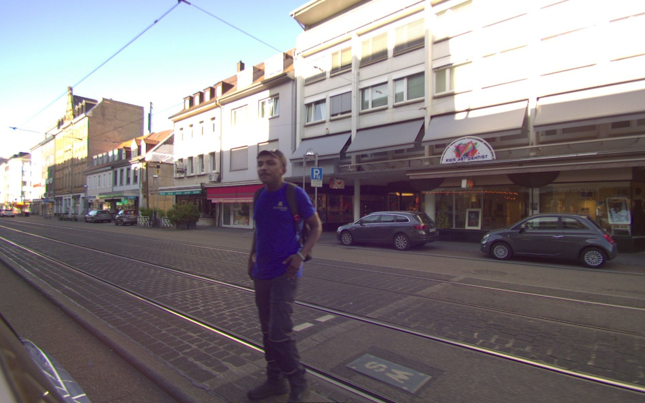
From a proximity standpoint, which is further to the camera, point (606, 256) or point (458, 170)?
point (458, 170)

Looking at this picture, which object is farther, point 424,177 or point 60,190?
point 60,190

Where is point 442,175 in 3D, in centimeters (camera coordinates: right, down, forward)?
(548, -106, 1470)

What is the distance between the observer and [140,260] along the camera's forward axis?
32.0 feet

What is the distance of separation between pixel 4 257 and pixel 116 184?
3923cm

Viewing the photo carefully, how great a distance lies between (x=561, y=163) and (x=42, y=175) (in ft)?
312

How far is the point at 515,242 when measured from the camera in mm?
10407

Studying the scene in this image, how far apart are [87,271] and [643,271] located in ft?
45.8

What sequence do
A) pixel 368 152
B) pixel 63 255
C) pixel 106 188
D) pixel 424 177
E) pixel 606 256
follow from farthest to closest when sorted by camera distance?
pixel 106 188, pixel 368 152, pixel 424 177, pixel 63 255, pixel 606 256

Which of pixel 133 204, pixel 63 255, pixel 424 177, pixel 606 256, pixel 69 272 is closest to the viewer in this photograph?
pixel 69 272

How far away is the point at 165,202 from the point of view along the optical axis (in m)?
35.4

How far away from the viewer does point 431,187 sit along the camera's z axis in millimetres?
16187

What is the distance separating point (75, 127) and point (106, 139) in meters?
8.39

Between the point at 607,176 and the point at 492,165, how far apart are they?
3748 millimetres

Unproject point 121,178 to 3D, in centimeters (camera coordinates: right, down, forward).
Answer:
(-2592, -284, 4439)

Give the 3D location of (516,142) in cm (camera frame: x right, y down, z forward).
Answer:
(860, -244, 1452)

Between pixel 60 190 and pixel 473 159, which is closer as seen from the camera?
pixel 473 159

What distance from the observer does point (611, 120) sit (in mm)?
11420

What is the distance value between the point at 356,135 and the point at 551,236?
38.9 ft

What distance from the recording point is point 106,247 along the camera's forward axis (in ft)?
43.2

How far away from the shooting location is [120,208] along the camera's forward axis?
145ft

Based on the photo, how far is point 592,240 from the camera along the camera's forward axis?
9.26 metres

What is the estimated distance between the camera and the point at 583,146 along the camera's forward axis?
510 inches
